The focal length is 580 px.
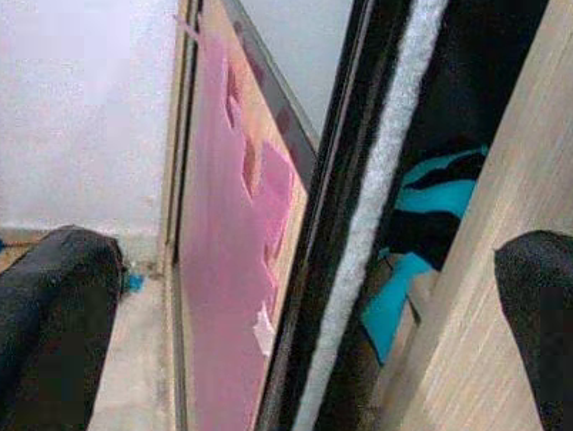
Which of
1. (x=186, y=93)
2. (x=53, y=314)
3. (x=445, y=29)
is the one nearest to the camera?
(x=53, y=314)

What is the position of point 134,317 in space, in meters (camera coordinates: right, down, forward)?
(-0.308, 0.207, 1.166)

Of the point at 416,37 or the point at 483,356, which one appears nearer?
the point at 416,37

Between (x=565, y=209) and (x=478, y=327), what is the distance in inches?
4.35

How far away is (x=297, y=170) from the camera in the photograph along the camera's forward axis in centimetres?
33.9

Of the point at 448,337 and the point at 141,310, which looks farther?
the point at 141,310

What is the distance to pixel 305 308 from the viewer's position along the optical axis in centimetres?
30.5

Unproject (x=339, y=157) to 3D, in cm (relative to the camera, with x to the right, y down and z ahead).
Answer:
(2.4, -2.6, 25.7)

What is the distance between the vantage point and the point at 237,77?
0.55 m

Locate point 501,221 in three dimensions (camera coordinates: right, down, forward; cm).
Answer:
(15.0, 0.4, 40.9)

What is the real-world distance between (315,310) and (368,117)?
106 mm

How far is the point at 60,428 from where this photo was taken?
73 mm

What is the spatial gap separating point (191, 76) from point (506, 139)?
75.5 centimetres

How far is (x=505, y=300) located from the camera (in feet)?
0.34

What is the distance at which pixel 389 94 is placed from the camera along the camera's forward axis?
0.750 ft

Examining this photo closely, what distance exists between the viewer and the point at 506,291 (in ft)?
0.33

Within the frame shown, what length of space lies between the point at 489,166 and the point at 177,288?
2.760ft

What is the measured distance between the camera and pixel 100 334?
0.09 m

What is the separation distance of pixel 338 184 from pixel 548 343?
0.18 metres

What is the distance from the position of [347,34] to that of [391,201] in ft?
0.24

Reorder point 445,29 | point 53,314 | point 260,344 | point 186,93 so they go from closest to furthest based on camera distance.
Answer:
point 53,314, point 445,29, point 260,344, point 186,93

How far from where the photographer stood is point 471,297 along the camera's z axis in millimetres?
438

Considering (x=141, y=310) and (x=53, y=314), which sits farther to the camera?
(x=141, y=310)
